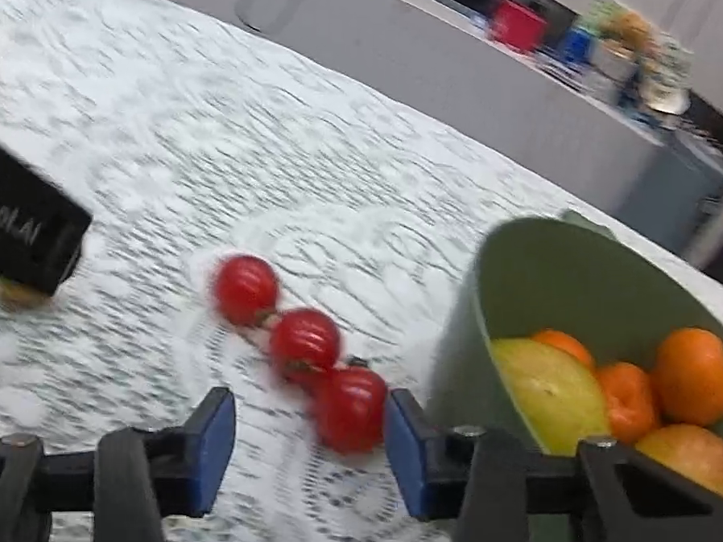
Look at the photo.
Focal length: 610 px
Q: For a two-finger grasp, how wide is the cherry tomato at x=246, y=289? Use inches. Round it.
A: 1 in
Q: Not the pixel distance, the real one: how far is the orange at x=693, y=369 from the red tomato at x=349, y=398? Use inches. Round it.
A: 6 in
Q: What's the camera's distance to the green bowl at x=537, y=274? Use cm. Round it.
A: 26 cm
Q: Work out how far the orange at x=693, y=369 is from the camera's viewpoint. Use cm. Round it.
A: 24 cm
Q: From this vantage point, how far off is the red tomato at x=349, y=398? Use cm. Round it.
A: 22 cm
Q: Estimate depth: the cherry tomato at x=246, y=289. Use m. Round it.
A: 0.25 m
